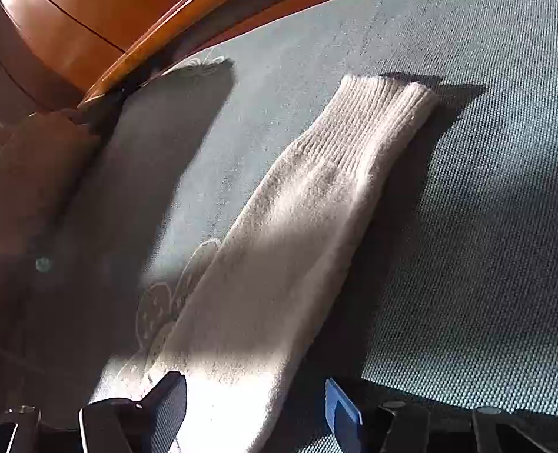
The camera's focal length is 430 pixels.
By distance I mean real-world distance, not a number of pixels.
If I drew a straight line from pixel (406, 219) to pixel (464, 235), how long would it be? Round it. About 3 cm, straight-line.
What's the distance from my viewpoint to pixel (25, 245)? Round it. Its depth is about 71 cm.
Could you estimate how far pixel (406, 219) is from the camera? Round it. Close to 16 cm.
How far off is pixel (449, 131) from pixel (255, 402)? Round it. It's about 13 cm.
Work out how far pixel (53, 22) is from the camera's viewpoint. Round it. Looks like 64 cm.
